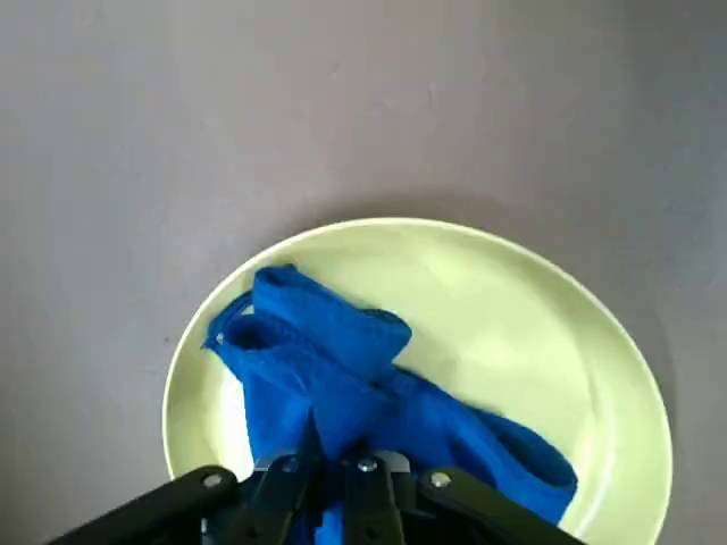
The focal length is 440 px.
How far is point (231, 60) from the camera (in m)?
0.16
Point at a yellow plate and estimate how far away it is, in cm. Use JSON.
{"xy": [514, 337], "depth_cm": 16.6}
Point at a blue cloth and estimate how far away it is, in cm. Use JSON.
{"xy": [316, 354], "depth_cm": 13.6}
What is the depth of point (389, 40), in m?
0.15
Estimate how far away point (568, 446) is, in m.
0.17
